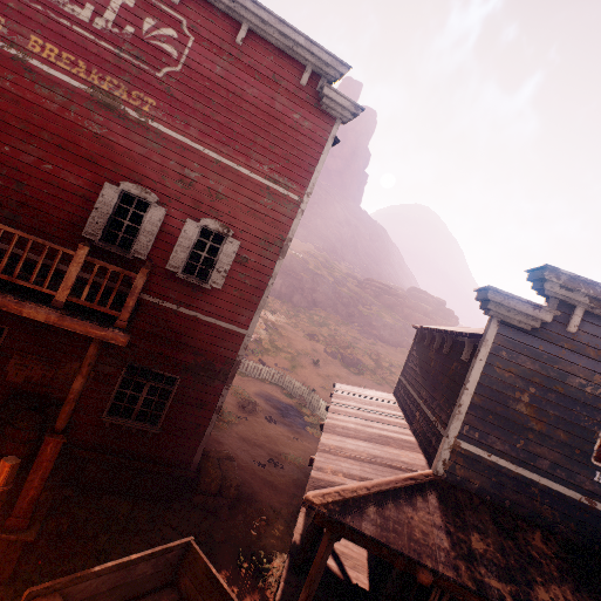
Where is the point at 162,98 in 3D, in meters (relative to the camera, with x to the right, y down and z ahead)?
(-3.38, -4.95, 8.84)

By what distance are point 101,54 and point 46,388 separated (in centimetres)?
790

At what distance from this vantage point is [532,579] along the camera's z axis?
6004 mm

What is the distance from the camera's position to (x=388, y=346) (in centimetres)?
4631

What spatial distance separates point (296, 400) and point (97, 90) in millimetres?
20725

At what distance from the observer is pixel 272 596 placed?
9062 millimetres

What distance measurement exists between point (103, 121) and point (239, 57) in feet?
12.3

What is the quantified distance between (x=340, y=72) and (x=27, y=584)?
13.1 metres

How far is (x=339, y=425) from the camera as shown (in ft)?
32.3

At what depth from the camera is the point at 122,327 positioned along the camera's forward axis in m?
6.46

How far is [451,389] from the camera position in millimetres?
8523

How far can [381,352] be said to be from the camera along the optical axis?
138ft

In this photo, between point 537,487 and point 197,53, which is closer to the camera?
point 537,487

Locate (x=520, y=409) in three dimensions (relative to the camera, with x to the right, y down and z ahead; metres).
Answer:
(4.34, 2.11, 7.54)

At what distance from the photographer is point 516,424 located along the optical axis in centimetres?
755

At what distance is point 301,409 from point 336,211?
59.2 m

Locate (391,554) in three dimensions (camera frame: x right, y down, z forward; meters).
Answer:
(1.35, 3.71, 5.81)

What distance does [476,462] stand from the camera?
7.63m

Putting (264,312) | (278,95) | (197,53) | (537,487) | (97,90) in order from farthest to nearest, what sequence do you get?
(264,312) > (278,95) > (197,53) > (97,90) > (537,487)

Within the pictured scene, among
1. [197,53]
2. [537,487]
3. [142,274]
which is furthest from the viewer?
[197,53]

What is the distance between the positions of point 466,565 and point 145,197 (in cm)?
951

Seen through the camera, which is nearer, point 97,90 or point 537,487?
point 537,487

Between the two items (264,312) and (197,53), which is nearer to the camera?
(197,53)
